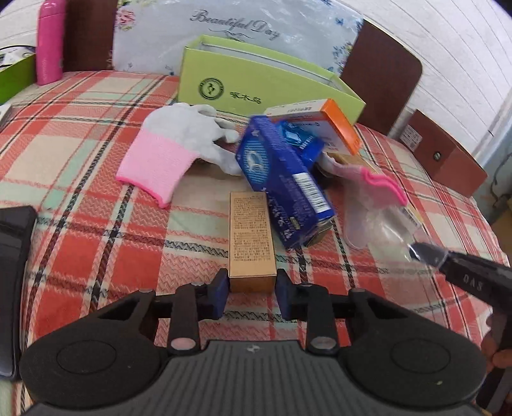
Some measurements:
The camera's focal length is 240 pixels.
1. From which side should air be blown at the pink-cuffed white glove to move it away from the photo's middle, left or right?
right
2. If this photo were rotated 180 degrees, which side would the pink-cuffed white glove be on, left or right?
right
